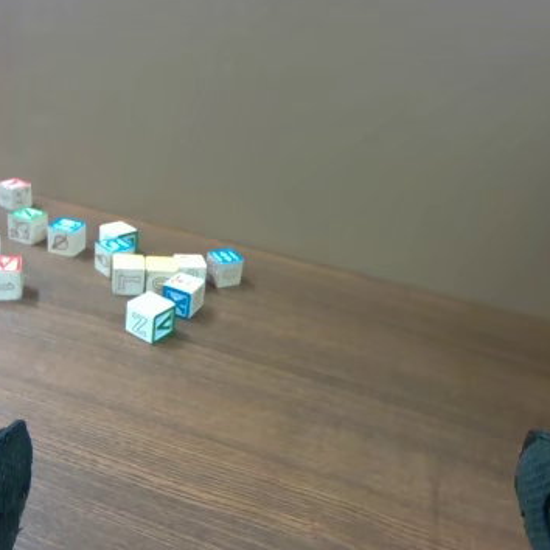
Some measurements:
For the fingertips to be even with the pale bird-marked cube near (149, 316), the arm must advance 0.293 metres.
Measured against the claw, the pale bird-marked cube near (149, 316) lies left.
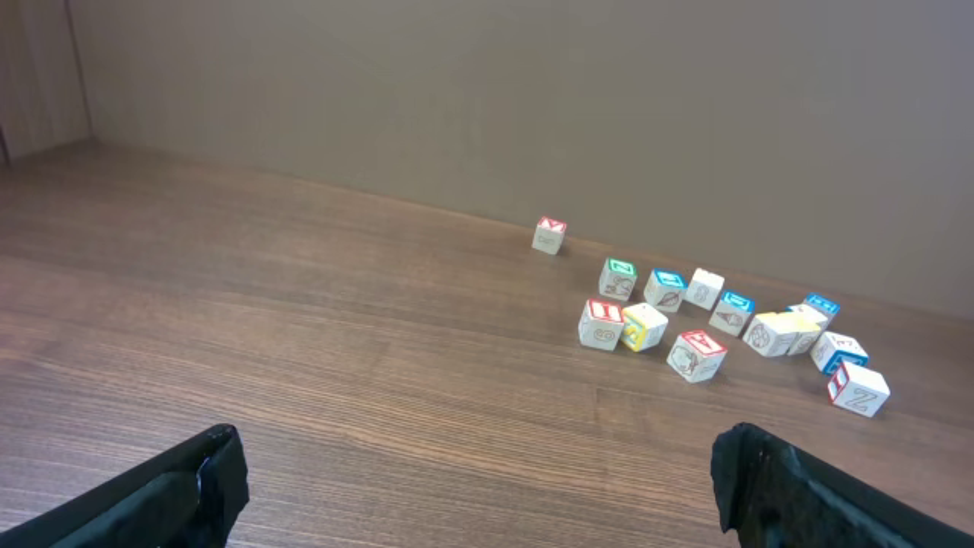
For the fingertips to be even with the pale bird-marked cube near (857, 382), the arm must advance 0.258 metres.
Measured against the claw, the pale bird-marked cube near (857, 382) lies right.
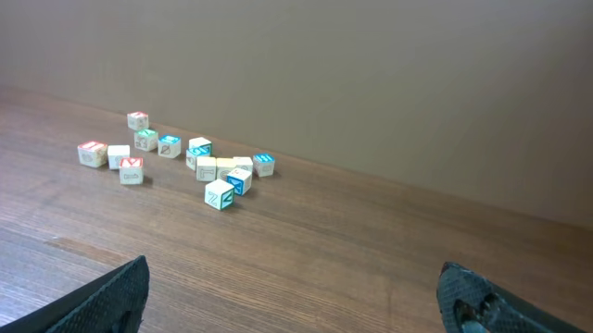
For the fingertips to be even with the pale bird-marked cube near (219, 193), the arm must advance 0.293 metres.
Measured against the claw, the pale bird-marked cube near (219, 193) lies left.
